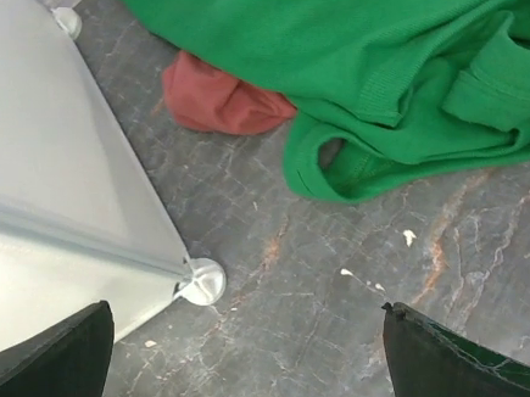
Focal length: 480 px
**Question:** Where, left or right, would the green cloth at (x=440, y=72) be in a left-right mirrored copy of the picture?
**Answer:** Left

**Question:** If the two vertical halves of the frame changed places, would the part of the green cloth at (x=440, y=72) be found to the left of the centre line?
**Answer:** Yes

